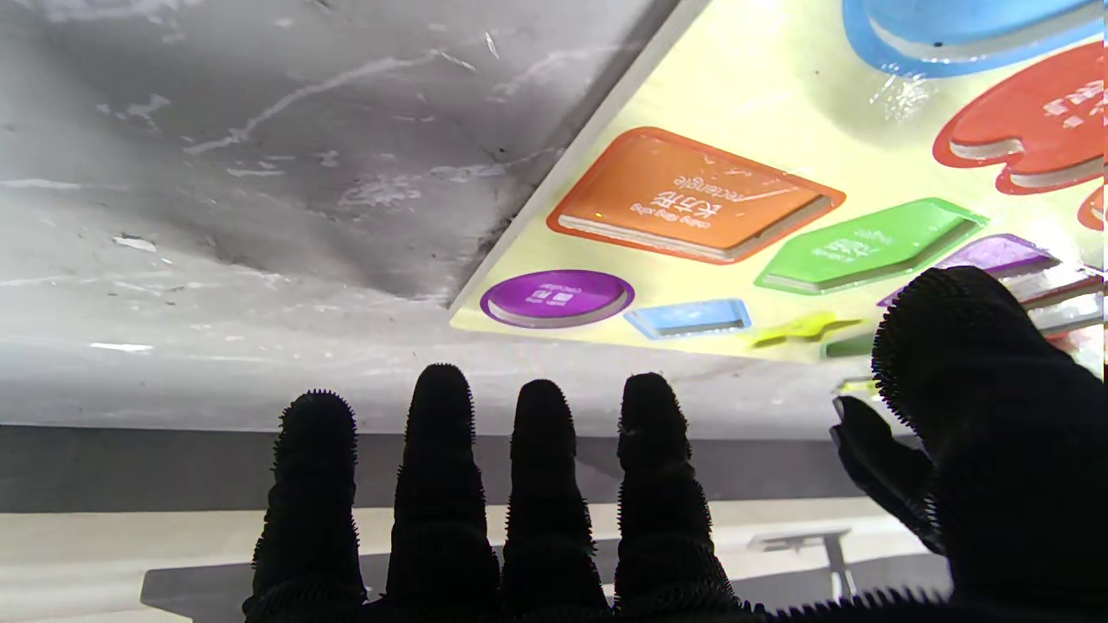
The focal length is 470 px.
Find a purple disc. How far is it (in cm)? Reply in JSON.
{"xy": [551, 299], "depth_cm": 15.5}
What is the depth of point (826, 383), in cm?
34.6
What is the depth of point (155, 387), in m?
0.25
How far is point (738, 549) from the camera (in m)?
0.65
